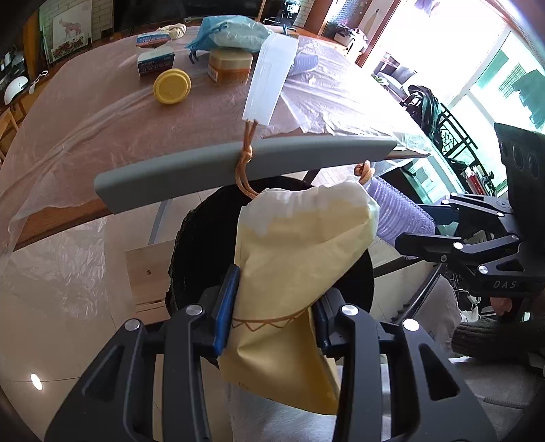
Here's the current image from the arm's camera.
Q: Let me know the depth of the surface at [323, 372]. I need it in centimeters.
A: Approximately 7.0 centimeters.
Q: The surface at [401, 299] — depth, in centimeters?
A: Approximately 92.8 centimeters.
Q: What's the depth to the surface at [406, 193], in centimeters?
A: Approximately 61.8 centimeters.
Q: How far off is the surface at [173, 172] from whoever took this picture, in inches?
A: Approximately 4.8 inches.
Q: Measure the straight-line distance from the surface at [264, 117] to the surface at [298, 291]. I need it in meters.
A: Approximately 0.153 meters.
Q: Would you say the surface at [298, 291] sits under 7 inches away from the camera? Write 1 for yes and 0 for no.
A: 1
